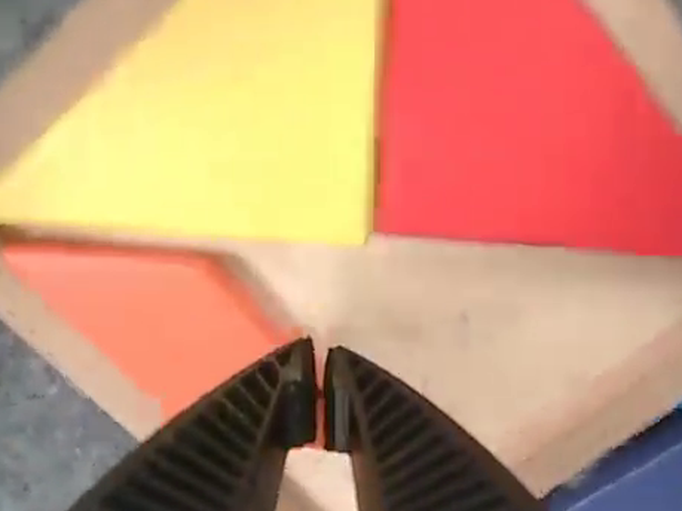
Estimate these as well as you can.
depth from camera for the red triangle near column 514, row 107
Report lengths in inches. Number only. 4.3
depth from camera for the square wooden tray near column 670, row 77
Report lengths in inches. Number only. 4.3
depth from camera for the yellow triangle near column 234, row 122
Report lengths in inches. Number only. 4.4
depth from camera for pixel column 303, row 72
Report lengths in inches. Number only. 4.3
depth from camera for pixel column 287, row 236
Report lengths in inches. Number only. 4.6
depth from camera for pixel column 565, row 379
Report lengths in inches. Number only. 5.3
